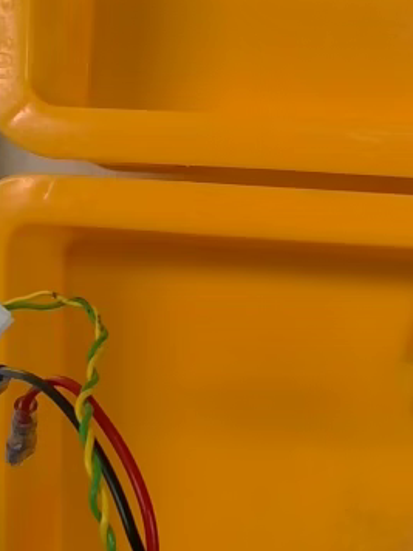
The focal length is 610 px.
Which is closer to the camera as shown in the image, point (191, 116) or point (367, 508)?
point (191, 116)

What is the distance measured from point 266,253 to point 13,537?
146 mm

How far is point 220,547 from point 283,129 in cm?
17.9

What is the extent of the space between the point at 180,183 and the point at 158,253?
70 mm

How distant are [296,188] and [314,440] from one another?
0.12m

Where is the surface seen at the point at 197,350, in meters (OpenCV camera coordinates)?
(-0.004, 0.032, 0.255)

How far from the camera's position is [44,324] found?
23.6 cm

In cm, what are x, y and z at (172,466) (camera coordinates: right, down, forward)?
(-1.5, 8.3, 25.8)

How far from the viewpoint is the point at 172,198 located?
7.34 inches

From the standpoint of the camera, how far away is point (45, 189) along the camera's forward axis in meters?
0.19

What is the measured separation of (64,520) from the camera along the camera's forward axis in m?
0.26

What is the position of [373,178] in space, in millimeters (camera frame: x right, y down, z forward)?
(48, -28, 187)

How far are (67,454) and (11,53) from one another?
0.536 feet

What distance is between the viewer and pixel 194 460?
257 millimetres

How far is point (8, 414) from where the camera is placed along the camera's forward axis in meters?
0.20

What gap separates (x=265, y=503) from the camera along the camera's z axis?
258 mm

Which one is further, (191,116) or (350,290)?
(350,290)

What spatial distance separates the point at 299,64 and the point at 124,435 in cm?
16.4

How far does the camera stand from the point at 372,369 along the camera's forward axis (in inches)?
9.98

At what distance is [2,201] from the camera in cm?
18.7

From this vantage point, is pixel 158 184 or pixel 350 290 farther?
pixel 350 290
